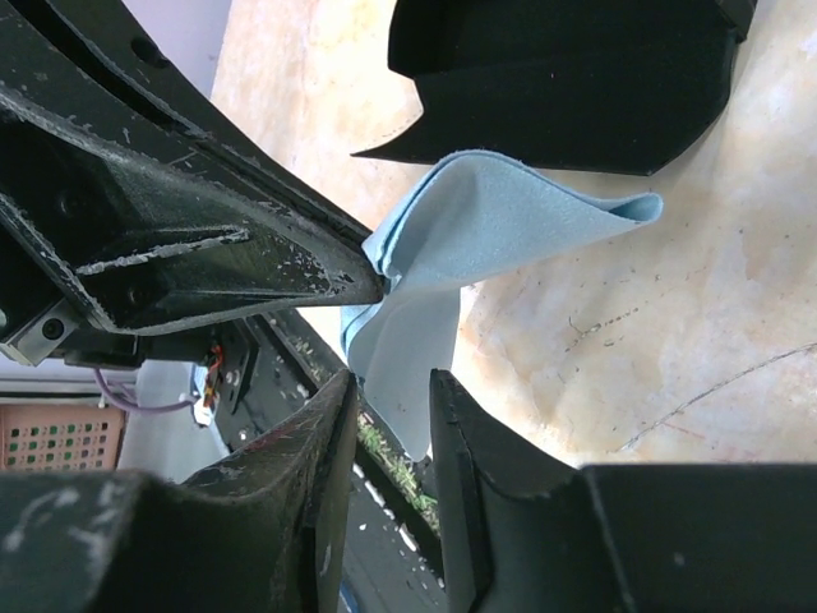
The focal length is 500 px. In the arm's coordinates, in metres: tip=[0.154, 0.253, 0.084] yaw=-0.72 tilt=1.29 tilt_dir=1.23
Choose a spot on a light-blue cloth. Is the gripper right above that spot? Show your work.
Light-blue cloth: pixel (498, 230)
Spot straight below the gripper: (395, 378)
Gap right in the picture ≈ 0.053 m
Gap up in the picture ≈ 0.026 m
Picture right, in the arm's axes = (cos(yaw), sin(yaw)) = (cos(-0.72), sin(-0.72)) = (0.752, -0.659)
Picture up, in the arm's axes = (-sin(yaw), cos(yaw)) = (0.659, 0.752)
Move = gap right * picture right + gap up * picture up = 0.053 * (0.752, -0.659) + 0.026 * (0.659, 0.752) = (0.057, -0.015) m
Goal = tip + move = (0.154, 0.253) + (0.057, -0.015) = (0.211, 0.238) m
Length of the move = sqrt(0.057^2 + (-0.015)^2) = 0.059 m
Lined up (within 0.02 m)? 0.059 >= 0.02, so no
